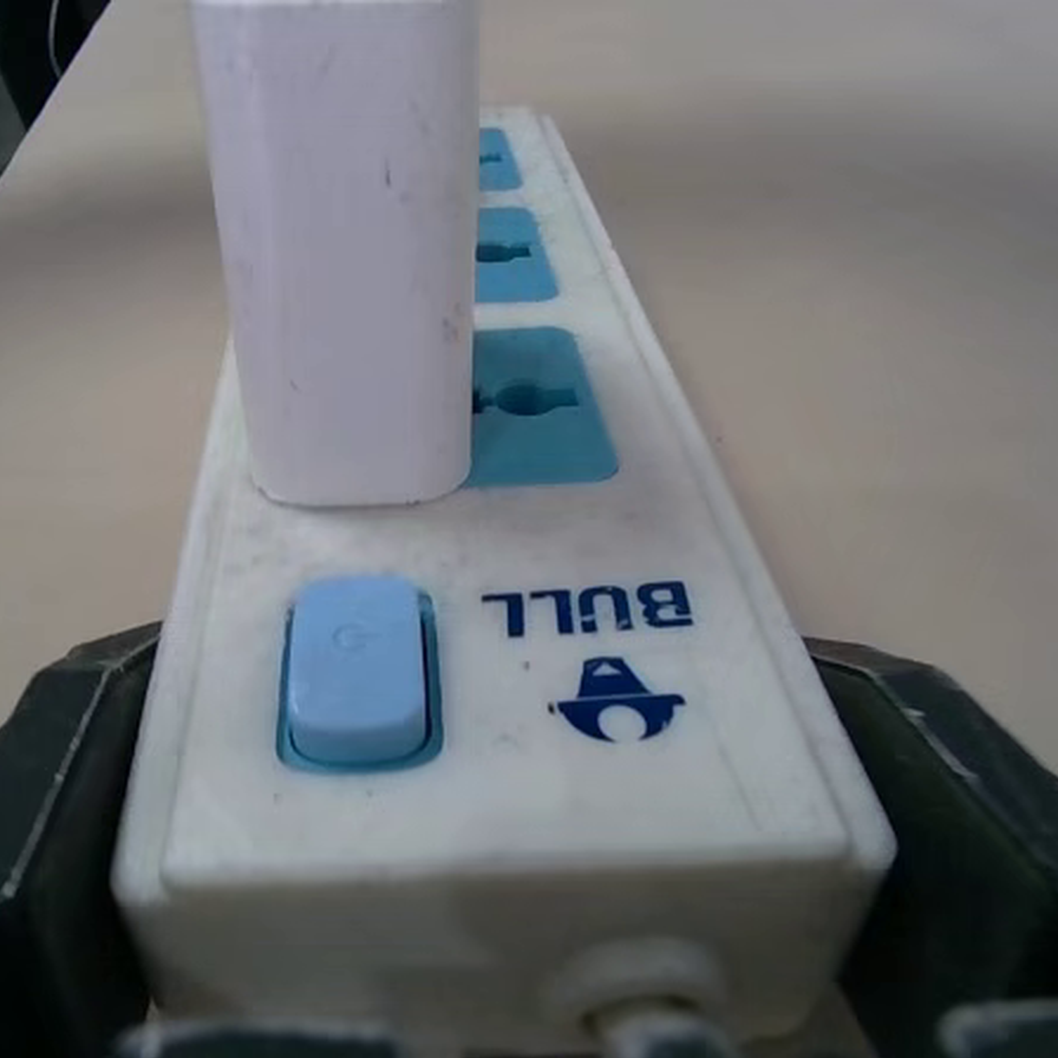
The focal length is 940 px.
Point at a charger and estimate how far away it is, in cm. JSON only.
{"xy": [341, 239], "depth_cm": 7.4}
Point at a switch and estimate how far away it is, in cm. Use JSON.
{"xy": [355, 671], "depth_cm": 7.2}
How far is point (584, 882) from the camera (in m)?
0.064
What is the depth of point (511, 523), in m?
0.088
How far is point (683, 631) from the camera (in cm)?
7.7
